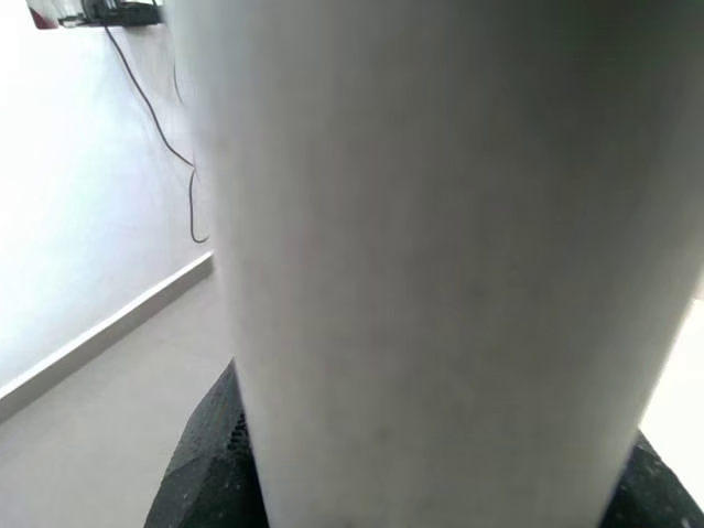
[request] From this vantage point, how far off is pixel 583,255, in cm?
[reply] 4.3 cm.
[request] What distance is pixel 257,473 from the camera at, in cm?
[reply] 6.0 cm.
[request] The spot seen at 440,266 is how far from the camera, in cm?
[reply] 4.3 cm.
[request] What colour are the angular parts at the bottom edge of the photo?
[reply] Black or very dark grey
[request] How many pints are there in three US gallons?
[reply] There are 24 US pints in three US gallons.
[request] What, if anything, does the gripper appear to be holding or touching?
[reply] Unclear; a large, blurred grey object blocks the view
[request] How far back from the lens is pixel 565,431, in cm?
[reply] 5.2 cm.
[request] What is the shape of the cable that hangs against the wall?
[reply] The cable is thin and curved, with a bend near its lower end.
